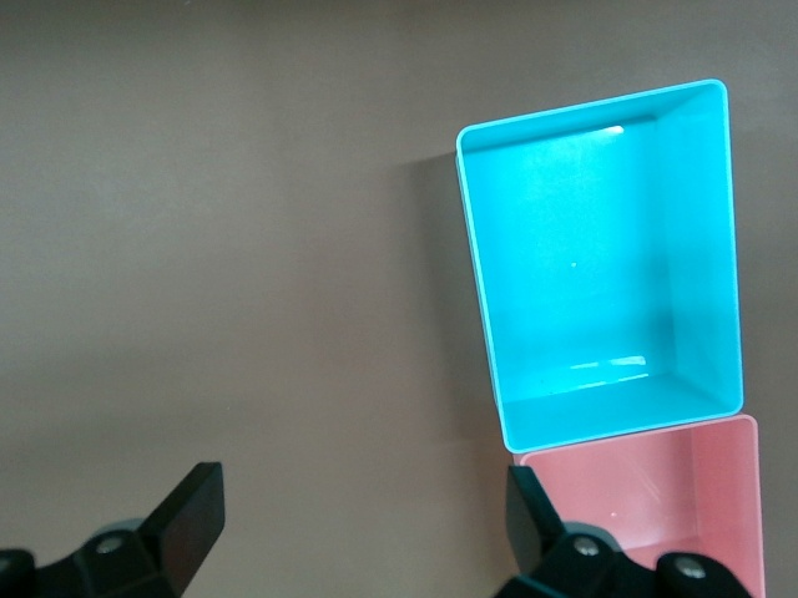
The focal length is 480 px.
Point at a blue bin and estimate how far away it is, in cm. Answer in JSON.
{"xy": [600, 212], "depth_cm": 53.7}
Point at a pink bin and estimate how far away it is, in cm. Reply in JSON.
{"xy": [671, 488], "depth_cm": 59.6}
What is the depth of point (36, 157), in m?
0.526
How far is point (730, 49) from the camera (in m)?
0.505
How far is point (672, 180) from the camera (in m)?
0.510
